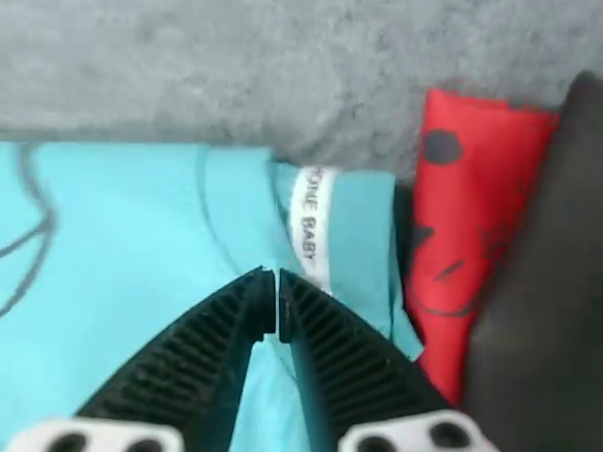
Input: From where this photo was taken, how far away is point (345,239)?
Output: Point (345,239) sits about 5.2 inches away.
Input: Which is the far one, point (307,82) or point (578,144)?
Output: Point (307,82) is farther.
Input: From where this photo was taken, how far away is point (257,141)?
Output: 5.4 inches from the camera.
